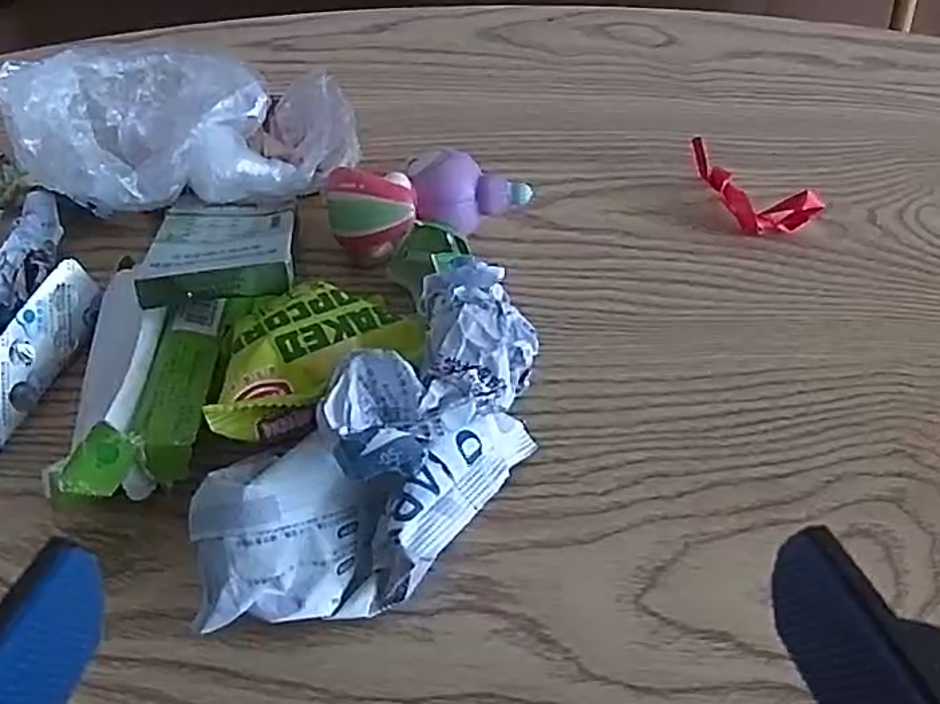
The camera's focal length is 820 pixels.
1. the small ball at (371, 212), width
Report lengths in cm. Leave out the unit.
4
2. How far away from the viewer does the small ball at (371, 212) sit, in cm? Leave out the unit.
31
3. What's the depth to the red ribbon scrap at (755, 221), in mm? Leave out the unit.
343
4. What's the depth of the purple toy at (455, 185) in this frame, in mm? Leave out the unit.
317
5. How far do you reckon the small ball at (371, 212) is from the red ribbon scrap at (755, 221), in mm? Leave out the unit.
169
